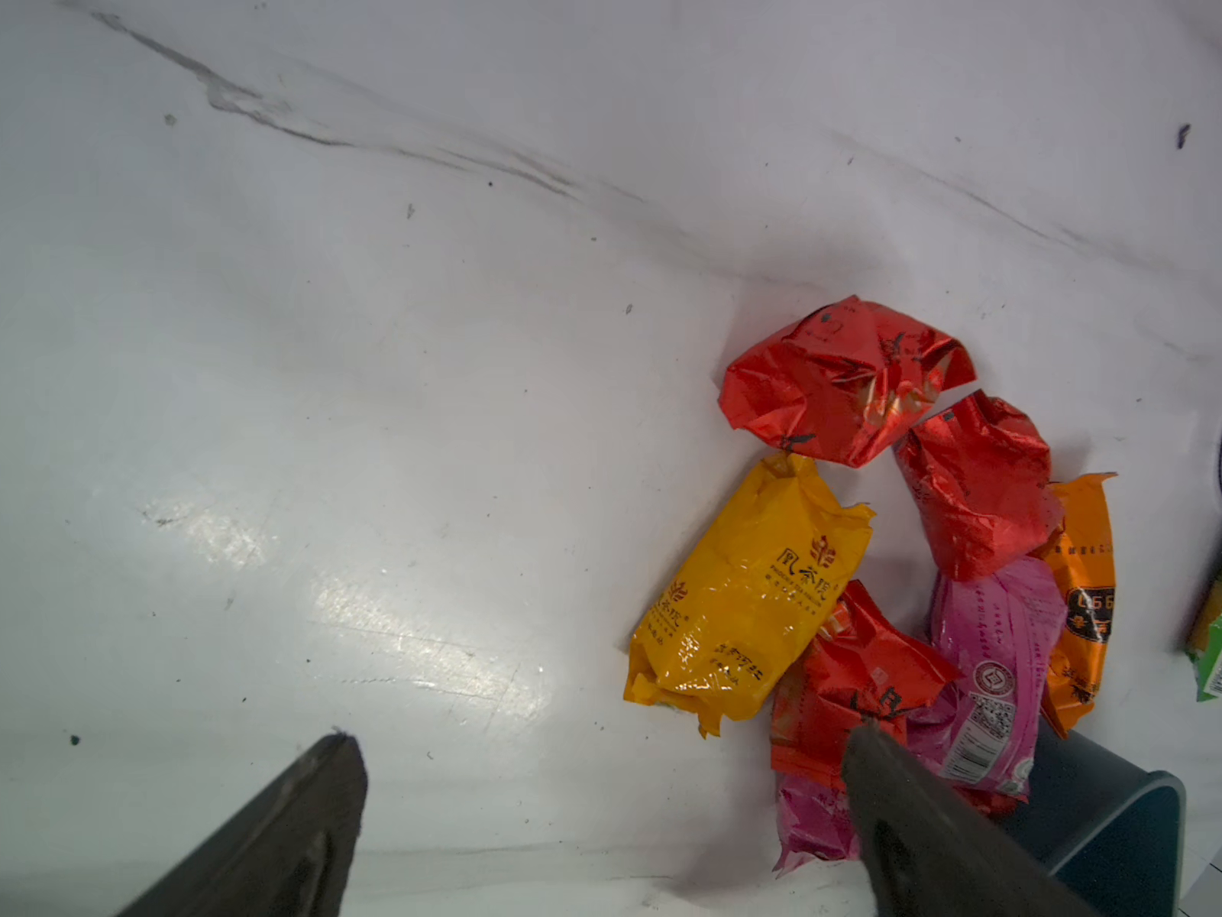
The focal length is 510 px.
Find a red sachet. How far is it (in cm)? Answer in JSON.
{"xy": [830, 390], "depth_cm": 16.8}
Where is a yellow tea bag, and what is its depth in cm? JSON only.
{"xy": [748, 600], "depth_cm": 19.2}
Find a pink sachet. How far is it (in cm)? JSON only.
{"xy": [998, 619], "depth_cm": 24.1}
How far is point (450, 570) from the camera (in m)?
0.180
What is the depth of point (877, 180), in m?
0.195
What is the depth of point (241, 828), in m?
0.069
